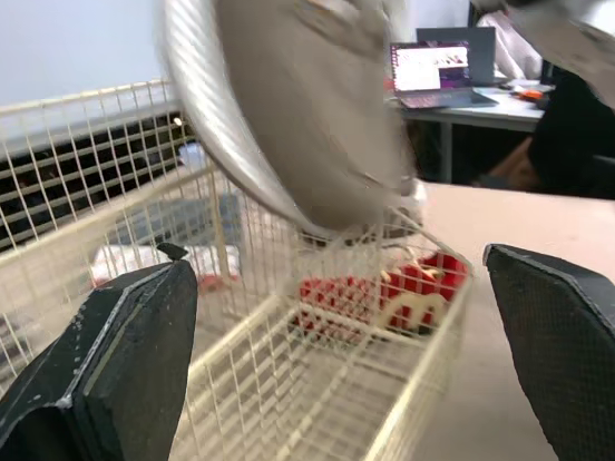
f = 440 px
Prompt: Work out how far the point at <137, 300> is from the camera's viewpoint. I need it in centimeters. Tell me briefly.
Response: Along the camera's viewing axis, the point at <137, 300> is 7.1 cm out.

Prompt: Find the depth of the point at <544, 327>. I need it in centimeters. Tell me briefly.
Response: The distance from the camera to the point at <544, 327> is 7.9 cm.

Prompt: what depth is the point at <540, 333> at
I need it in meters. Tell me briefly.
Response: In camera coordinates, the point at <540, 333> has a depth of 0.080 m.

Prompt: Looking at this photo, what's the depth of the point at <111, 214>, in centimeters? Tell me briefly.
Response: Seen from the camera, the point at <111, 214> lies at a depth of 19.3 cm.

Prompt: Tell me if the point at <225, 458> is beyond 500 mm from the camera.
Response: Nope.

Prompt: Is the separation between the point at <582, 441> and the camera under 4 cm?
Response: Nope.

